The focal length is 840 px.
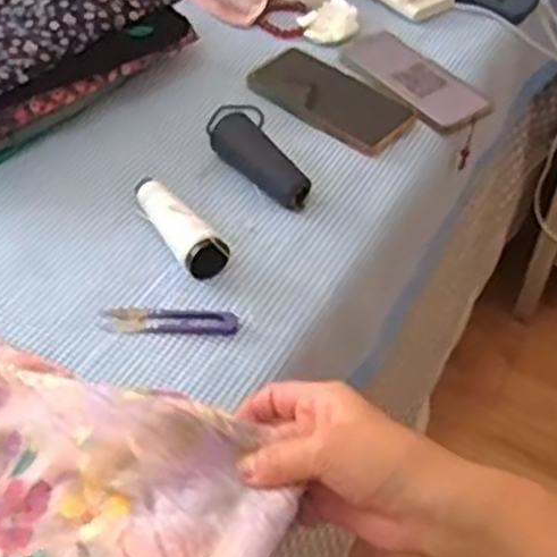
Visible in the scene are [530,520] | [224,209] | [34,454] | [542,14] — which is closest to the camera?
[530,520]

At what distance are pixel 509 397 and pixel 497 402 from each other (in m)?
0.02

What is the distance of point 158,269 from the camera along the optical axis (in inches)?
26.31

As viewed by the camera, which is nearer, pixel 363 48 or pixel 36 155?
pixel 36 155

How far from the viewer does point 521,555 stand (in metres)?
0.42

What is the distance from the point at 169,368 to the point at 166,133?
0.885ft

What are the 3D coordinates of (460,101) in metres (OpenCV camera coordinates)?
(0.183, -0.180, 0.861)

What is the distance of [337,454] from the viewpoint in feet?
1.42

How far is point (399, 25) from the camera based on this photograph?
3.090 ft

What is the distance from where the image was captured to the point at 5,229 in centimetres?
68.1

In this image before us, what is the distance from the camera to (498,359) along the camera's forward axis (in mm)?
1291

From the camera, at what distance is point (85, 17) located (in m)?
0.75

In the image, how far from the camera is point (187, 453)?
18.36 inches

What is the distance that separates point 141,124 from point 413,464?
469mm

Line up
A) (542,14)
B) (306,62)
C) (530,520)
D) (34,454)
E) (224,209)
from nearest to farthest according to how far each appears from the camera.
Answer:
(530,520)
(34,454)
(224,209)
(306,62)
(542,14)

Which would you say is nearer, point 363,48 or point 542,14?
point 363,48

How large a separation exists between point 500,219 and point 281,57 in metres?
0.42

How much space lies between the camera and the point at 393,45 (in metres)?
0.91

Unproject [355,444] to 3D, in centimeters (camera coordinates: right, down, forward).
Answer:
(3.8, 8.3, 43.6)

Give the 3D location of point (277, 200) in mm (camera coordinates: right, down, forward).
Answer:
(-1, -68, 726)

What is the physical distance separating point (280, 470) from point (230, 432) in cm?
3.7

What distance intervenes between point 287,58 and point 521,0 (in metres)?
0.32
